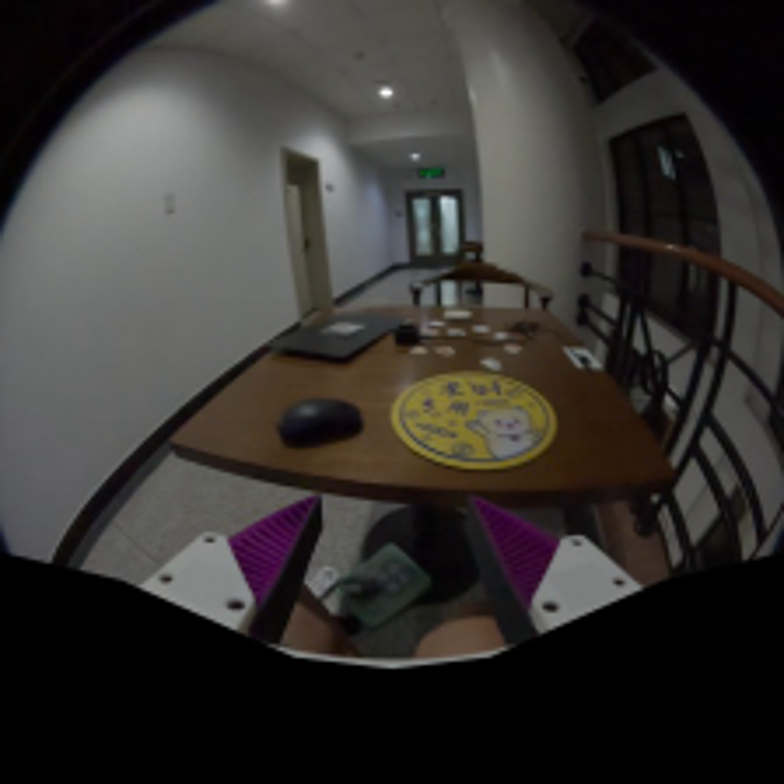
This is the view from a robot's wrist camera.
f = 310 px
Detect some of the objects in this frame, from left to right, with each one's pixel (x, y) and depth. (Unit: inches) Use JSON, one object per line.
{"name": "black computer mouse", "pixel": [309, 421], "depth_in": 14.3}
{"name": "small white piece", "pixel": [320, 582], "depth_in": 34.1}
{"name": "black laptop", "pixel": [341, 337], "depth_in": 26.4}
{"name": "wooden chair", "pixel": [460, 274], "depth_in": 58.1}
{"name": "round yellow mouse pad", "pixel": [470, 418], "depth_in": 15.3}

